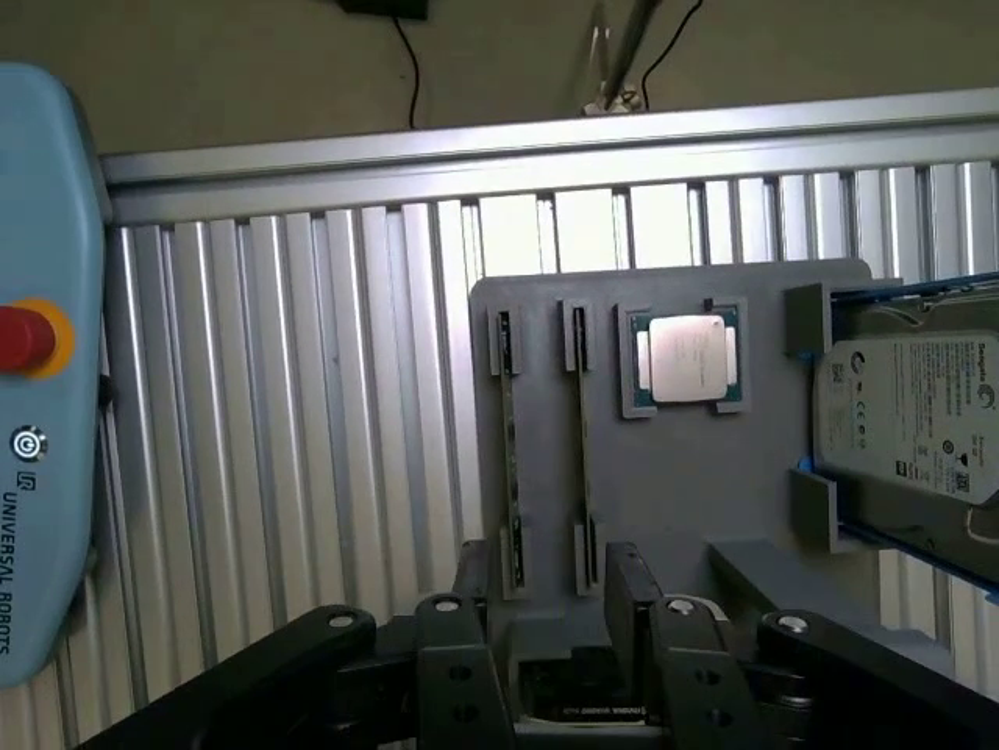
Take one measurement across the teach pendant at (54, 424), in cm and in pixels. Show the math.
Real span ≈ 27.1 cm
Opposite edges: (54, 78), (54, 644)
Span in the image = 644 - 78 = 566 px
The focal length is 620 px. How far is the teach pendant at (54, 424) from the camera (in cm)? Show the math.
Depth = focal length * real span / span in the image = 620 * 27.1 / 566 = 29.7 cm
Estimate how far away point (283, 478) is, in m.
0.33
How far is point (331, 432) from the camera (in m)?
0.33
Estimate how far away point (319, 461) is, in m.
0.33
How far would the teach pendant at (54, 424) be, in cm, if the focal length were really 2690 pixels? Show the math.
Depth = focal length * real span / span in the image = 2690 * 27.1 / 566 = 128.8 cm
